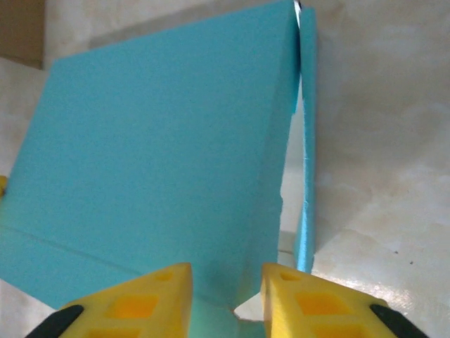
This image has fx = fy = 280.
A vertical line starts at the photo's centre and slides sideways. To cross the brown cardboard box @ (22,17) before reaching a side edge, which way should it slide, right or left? left
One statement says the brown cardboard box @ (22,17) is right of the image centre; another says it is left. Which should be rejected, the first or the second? the first
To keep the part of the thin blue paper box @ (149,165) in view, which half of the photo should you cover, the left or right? right
